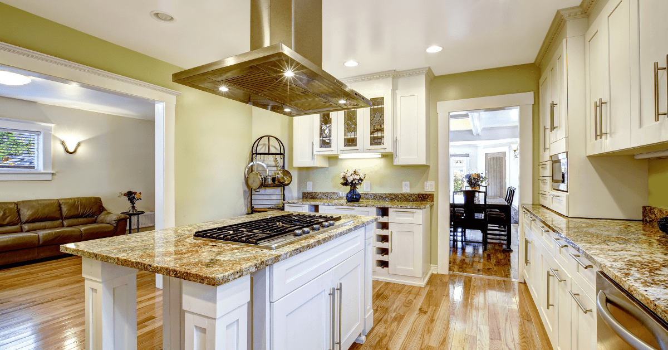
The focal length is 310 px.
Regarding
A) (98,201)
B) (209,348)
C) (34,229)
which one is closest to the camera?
(209,348)

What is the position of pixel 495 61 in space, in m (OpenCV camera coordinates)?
(1.70, -1.19, 3.27)

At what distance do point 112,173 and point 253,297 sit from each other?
5992 mm

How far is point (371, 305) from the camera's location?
2348 millimetres

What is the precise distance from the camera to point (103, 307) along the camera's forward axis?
4.39 feet

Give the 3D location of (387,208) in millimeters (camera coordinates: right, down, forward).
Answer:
(599, 373, 3502)

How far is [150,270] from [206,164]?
2813 millimetres

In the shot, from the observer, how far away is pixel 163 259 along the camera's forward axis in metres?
1.20

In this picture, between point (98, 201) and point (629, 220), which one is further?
point (98, 201)

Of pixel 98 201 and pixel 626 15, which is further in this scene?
pixel 98 201

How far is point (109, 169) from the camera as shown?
5.82 m

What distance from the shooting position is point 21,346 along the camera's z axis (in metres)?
2.16

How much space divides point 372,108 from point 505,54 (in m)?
1.45

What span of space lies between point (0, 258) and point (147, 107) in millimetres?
2836

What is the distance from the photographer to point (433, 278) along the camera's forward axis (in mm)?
3547

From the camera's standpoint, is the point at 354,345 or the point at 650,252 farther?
the point at 354,345

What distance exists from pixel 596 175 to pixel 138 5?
11.5ft

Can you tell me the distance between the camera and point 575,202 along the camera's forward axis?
7.36 feet

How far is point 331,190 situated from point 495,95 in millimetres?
2300

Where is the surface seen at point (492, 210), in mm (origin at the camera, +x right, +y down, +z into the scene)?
(2565, 582, 5035)

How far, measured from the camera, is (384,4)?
2.21m

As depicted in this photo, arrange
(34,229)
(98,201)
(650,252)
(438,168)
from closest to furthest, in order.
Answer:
1. (650,252)
2. (438,168)
3. (34,229)
4. (98,201)

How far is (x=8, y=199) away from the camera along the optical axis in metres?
4.61
